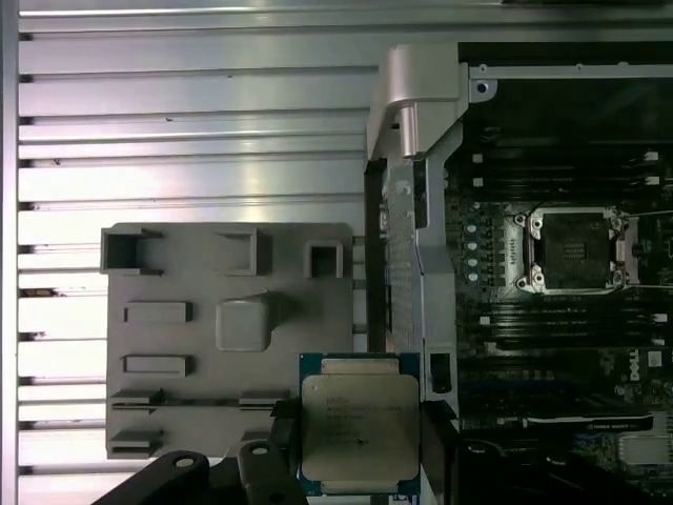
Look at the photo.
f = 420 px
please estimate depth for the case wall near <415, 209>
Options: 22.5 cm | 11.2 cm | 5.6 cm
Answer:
22.5 cm
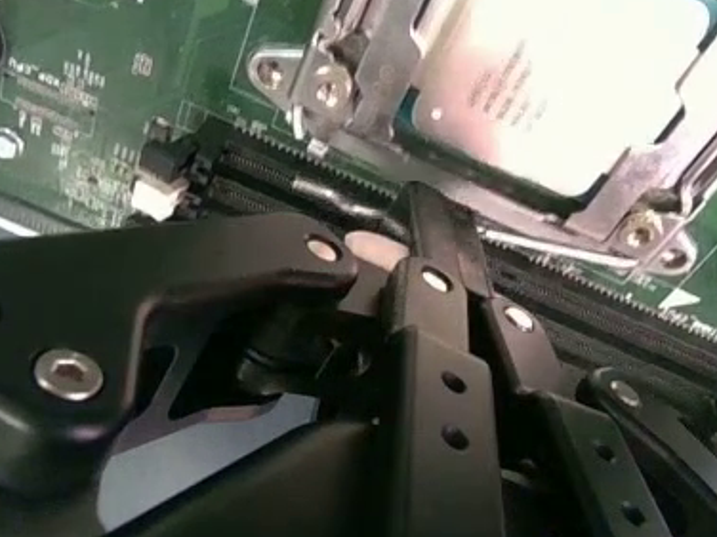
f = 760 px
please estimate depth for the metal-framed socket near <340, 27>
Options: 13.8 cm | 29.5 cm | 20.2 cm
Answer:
13.8 cm
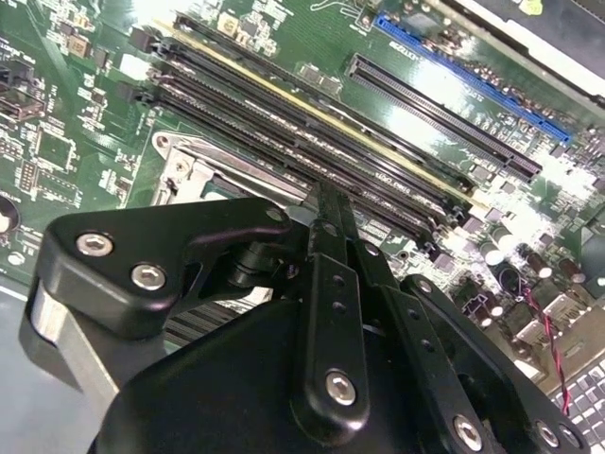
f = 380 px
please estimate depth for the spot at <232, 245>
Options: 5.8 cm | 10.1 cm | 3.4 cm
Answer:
10.1 cm
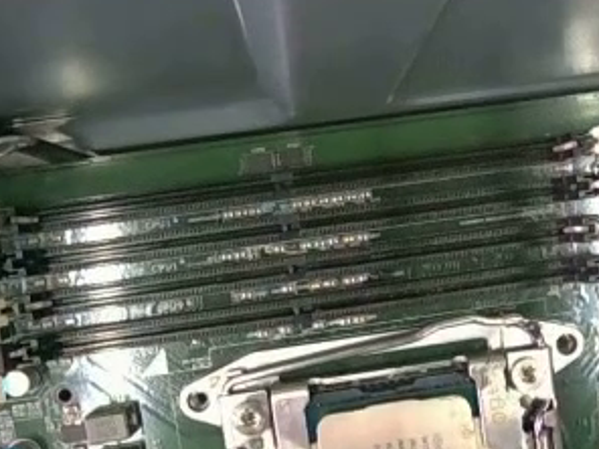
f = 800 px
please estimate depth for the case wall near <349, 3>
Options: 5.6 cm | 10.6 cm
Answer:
10.6 cm
